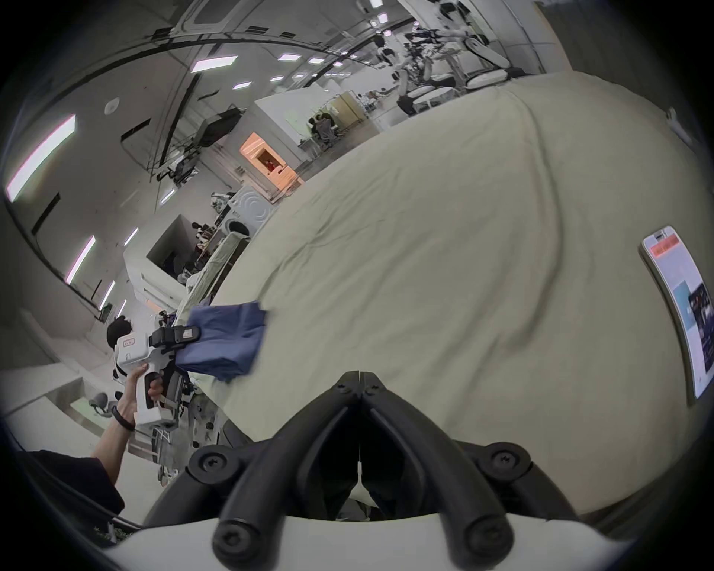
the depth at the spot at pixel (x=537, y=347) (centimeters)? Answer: 10.8 cm.
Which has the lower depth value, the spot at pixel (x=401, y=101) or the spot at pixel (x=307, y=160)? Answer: The spot at pixel (x=401, y=101).
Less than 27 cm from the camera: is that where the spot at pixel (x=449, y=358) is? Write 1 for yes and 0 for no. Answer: 1
